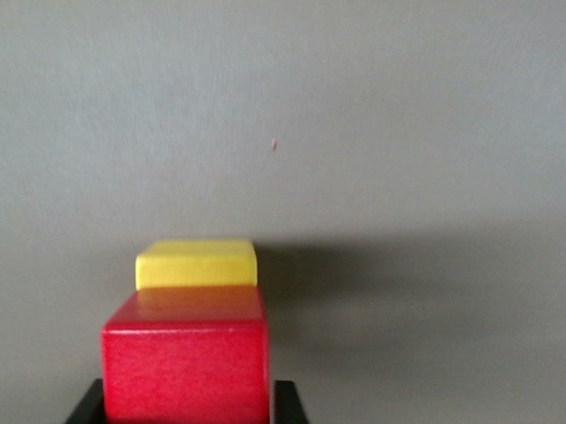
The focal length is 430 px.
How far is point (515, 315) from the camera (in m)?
0.217
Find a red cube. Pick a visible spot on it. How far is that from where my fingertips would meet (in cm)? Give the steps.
Where the fingertips would meet: pixel (194, 401), depth ≈ 16.4 cm
Red cube: pixel (184, 350), depth ≈ 12.8 cm
Ahead = object depth − fingertip depth = 12.8 − 16.4 = -3.6 cm
Right of the fingertips ≈ 0.0 cm
Down from the fingertips ≈ -2.9 cm
Straight-line distance = √(ahead² + right² + down²) = √((-3.6)² + 0.0² + (-2.9)²) = 4.6 cm
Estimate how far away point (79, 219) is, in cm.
21.5
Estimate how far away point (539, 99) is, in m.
0.201
